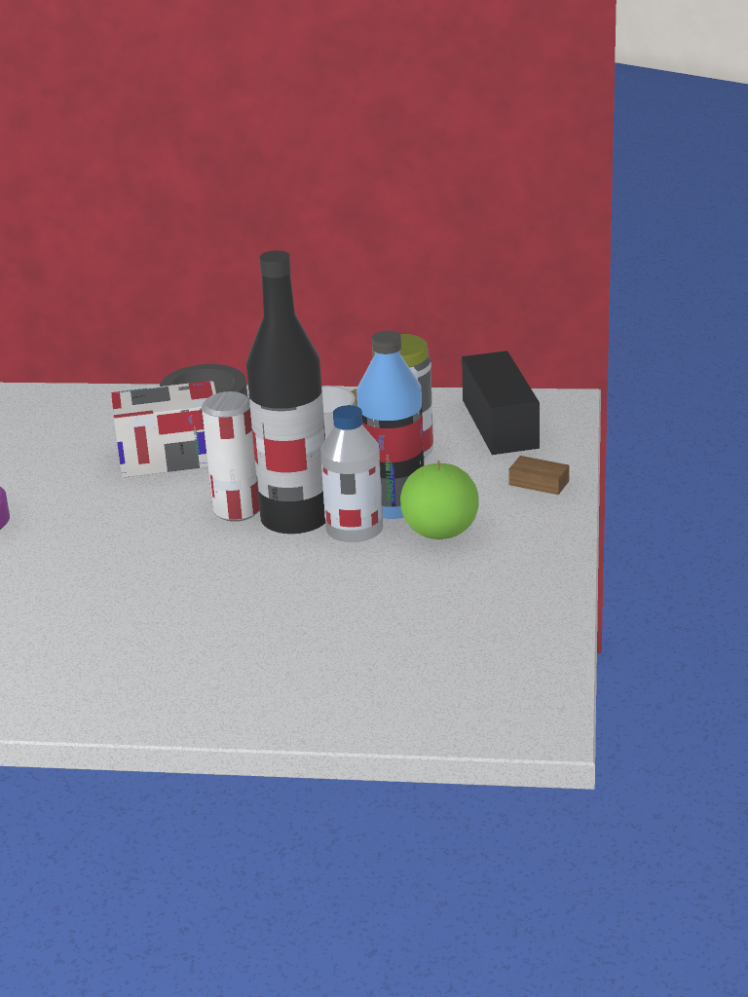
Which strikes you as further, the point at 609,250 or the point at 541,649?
the point at 609,250

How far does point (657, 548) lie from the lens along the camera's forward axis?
9.869 ft

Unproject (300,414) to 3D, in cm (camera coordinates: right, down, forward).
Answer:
(-7.5, -8.6, 180.9)

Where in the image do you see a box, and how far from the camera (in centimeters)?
(501, 402), 198.7 centimeters

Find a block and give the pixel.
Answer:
(539, 474)

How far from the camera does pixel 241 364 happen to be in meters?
2.570

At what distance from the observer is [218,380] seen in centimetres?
212.8

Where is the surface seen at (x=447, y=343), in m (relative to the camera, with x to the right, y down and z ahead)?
(0.105, -0.221, 2.514)

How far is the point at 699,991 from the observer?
214.0cm

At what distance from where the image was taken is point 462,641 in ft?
5.553

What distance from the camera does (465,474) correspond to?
183.4 cm

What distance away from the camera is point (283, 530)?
1.877m

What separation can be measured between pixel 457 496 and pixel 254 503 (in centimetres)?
23.2

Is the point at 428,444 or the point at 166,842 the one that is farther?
the point at 166,842

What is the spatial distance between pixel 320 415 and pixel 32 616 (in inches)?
14.10

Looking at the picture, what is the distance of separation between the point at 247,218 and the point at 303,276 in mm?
113

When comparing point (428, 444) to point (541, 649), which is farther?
point (428, 444)

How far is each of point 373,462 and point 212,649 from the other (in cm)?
26.9

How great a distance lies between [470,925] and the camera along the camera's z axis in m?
2.255
